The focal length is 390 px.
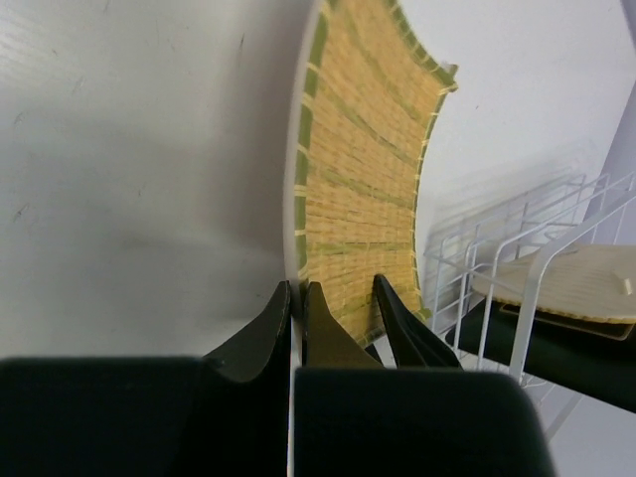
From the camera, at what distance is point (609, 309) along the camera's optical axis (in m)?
0.295

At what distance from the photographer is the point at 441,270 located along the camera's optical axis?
41.6 cm

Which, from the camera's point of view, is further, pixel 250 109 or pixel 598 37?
pixel 598 37

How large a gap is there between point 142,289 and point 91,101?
0.317ft

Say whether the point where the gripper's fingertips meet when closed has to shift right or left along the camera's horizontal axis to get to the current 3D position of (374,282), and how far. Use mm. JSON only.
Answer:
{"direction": "right", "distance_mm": 42}

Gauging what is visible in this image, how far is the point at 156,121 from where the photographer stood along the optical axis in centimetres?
19.0

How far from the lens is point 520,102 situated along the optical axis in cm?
42.4

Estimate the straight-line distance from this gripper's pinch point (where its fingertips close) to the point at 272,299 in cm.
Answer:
2.9

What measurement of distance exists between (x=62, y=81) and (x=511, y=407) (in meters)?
0.196

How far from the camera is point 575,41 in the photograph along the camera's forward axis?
471 millimetres

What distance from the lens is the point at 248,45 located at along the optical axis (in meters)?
0.209

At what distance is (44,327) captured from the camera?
0.184 m

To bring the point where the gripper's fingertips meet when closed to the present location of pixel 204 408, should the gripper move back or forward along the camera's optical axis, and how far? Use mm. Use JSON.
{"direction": "back", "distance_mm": 111}

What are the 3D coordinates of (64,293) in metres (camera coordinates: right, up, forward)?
(-0.121, -0.025, 0.185)

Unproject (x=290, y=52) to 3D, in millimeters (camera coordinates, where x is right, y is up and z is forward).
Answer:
(-15, 111, 227)

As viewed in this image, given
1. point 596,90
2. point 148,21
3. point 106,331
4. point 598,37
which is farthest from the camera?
point 596,90

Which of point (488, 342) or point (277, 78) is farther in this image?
point (488, 342)

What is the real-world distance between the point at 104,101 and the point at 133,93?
0.53 inches

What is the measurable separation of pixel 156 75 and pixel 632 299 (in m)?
0.362

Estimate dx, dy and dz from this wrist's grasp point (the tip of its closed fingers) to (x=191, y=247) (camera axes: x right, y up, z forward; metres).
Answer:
(-0.065, 0.014, 0.072)

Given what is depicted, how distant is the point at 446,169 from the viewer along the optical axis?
1.203 ft

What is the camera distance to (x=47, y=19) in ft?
0.502

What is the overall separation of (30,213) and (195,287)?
9.1 cm

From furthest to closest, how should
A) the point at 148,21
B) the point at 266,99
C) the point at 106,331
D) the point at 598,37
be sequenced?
the point at 598,37 > the point at 266,99 > the point at 106,331 > the point at 148,21

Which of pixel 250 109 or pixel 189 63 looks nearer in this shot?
pixel 189 63

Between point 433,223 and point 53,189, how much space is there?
0.311 m

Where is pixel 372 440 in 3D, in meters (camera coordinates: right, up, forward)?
(0.004, -0.015, 0.030)
